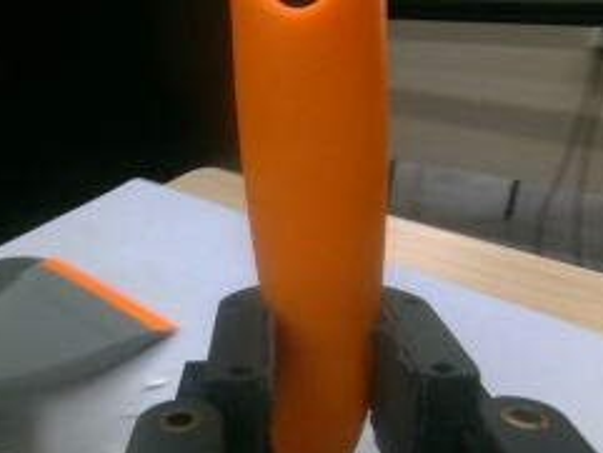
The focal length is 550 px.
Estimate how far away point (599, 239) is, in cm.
148.1
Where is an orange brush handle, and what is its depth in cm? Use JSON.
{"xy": [309, 51], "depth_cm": 7.7}
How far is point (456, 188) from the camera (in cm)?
193.9
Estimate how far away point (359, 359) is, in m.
0.096
